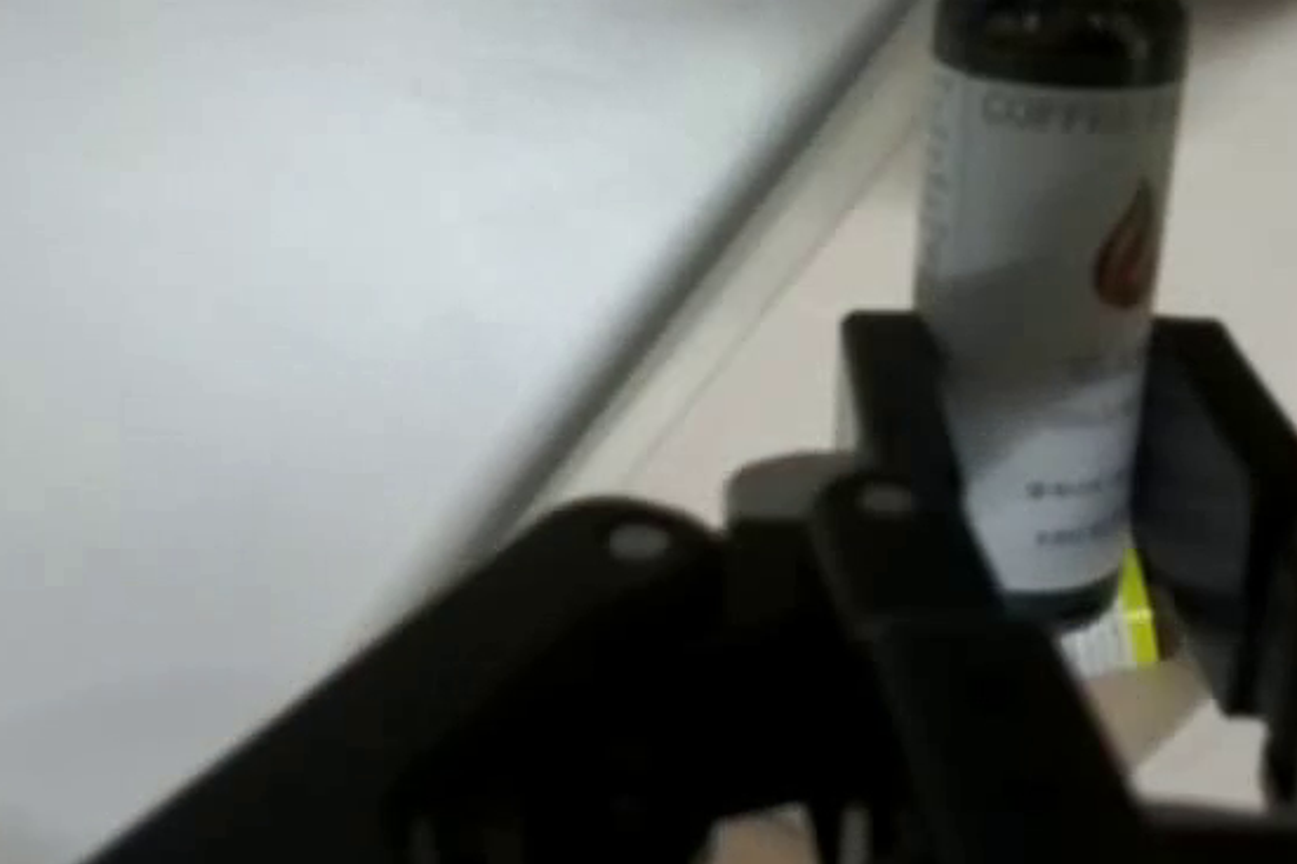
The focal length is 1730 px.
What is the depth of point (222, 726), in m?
0.29
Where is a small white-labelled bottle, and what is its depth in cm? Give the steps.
Position in the image: (1062, 36)
Endpoints: (921, 205), (1162, 225)
Apparent span = sqrt((1162 - 921)**2 + (225 - 205)**2) = 242 px
Physical span ~ 2.2 cm
Distance = focal length * physical span / apparent span = 1730 * 2.2 / 242 = 15.7 cm
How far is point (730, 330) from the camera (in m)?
0.25
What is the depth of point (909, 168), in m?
0.24
